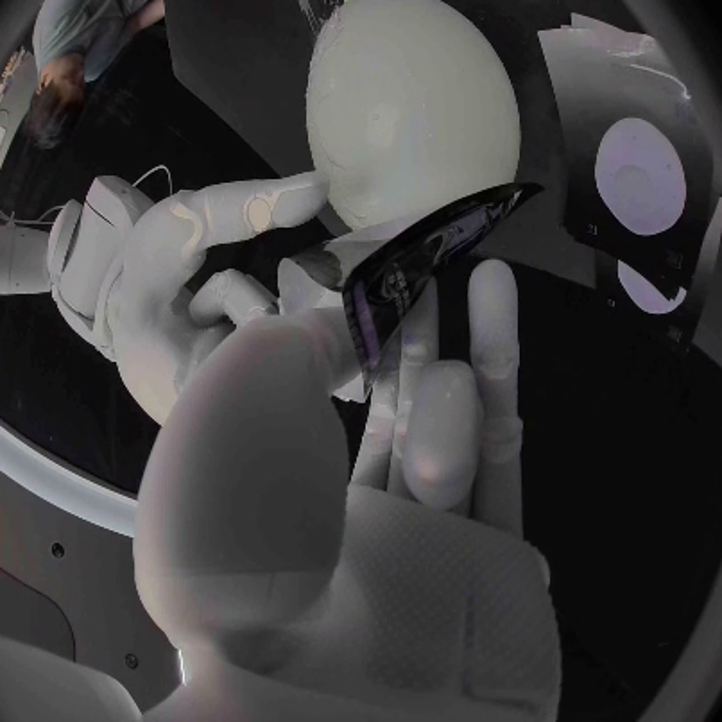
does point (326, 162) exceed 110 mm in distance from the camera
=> yes
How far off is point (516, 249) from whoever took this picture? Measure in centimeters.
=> 28.0 cm
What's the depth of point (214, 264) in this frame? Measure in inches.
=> 34.8 in
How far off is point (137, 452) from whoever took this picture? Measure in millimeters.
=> 898 mm
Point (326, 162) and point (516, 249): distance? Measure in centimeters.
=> 26.9 cm
